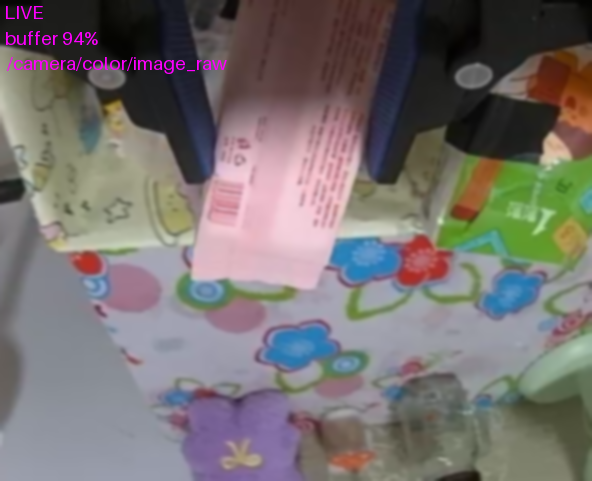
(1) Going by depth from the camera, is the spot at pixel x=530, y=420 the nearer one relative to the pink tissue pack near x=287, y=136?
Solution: no
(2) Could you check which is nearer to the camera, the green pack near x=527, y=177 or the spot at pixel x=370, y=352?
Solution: green pack near x=527, y=177
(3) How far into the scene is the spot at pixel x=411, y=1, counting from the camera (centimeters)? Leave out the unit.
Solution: 7.4
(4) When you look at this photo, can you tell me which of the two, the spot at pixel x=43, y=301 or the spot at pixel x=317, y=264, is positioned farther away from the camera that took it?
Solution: spot at pixel x=43, y=301
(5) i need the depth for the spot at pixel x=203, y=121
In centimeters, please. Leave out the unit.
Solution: 10.6
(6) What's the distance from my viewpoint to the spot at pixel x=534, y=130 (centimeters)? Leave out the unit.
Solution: 11.7
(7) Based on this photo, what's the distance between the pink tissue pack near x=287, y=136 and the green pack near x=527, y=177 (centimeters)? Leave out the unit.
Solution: 6.5
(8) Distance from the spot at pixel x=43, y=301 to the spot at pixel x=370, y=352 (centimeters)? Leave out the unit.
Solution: 63.3
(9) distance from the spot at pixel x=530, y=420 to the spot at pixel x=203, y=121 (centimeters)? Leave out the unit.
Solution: 72.6
